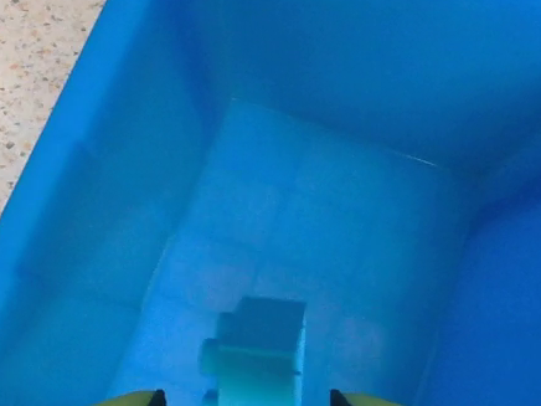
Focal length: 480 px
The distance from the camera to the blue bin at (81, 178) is 12.6 cm.
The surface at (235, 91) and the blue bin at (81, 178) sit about 11.4 cm from each other.
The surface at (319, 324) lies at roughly 21.0 cm from the camera.
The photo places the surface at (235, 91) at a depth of 22.5 cm.
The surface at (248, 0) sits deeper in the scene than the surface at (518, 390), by 3.3 cm.
